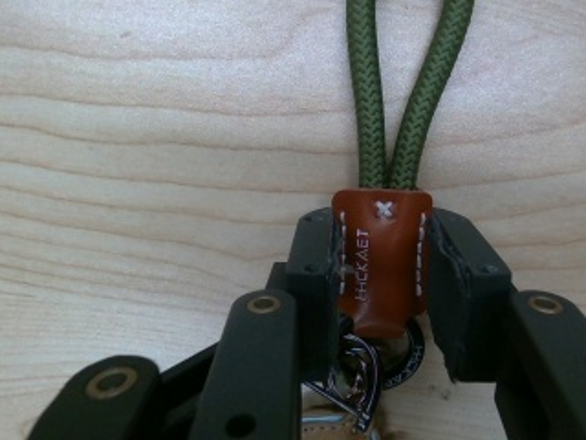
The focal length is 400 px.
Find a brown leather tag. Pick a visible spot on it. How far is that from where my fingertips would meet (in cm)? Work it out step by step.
Where the fingertips would meet: pixel (380, 242), depth ~ 11.2 cm
Brown leather tag: pixel (383, 215), depth ~ 8.1 cm
Forward = object depth - fingertip depth = 8.1 - 11.2 = -3.1 cm
Right of the fingertips ~ -0.2 cm
Down from the fingertips ~ -0.7 cm
Straight-line distance = sqrt(forward**2 + right**2 + down**2) = sqrt((-3.1)**2 + (-0.2)**2 + (-0.7)**2) = 3.2 cm
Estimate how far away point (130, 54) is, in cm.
10.2
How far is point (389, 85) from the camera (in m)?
0.103
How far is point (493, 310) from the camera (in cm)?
7.3
